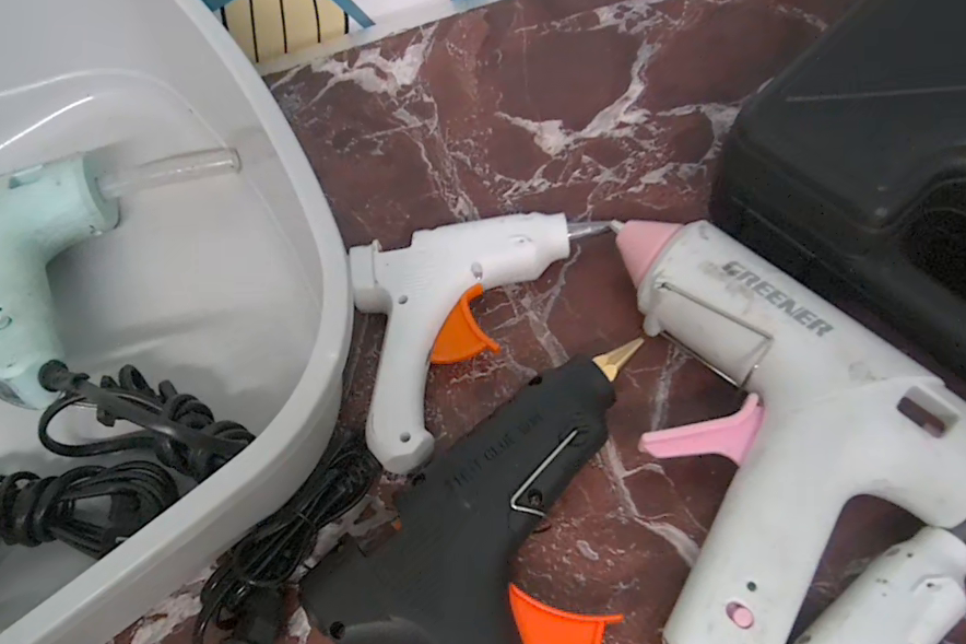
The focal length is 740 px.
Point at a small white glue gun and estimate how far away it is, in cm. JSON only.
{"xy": [420, 281], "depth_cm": 33.4}
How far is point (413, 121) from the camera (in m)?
0.398
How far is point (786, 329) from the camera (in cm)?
27.7
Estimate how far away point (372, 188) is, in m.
0.387
